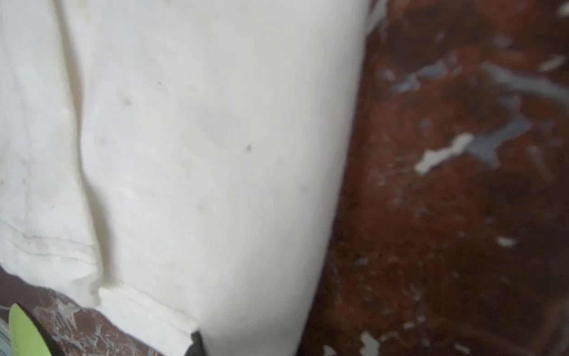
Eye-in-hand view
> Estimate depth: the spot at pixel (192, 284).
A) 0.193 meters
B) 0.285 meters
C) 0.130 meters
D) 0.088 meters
D
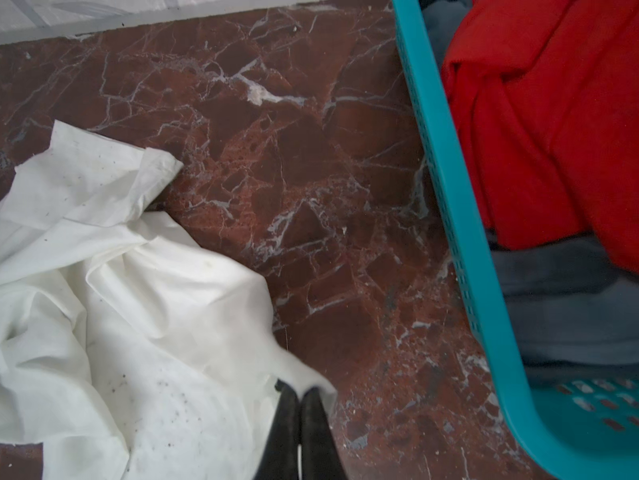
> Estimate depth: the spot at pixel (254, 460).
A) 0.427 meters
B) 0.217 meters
B
